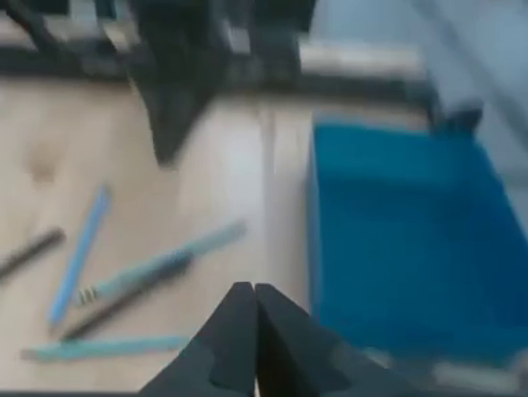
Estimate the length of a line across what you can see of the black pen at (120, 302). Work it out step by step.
Physical span ~ 14.0 cm
Endpoints: (61, 340), (192, 257)
Span in the image = sqrt((192 - 61)**2 + (340 - 257)**2) = 155 px
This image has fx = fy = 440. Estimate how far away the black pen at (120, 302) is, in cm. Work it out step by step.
Distance from the camera = focal length * physical span / span in the image = 440 * 14.0 / 155 = 39.7 cm
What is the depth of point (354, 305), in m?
0.401
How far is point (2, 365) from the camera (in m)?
0.343
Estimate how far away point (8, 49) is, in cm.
63.7
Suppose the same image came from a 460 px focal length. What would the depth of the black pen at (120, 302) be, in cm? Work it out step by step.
Distance from the camera = focal length * physical span / span in the image = 460 * 14.0 / 155 = 41.5 cm
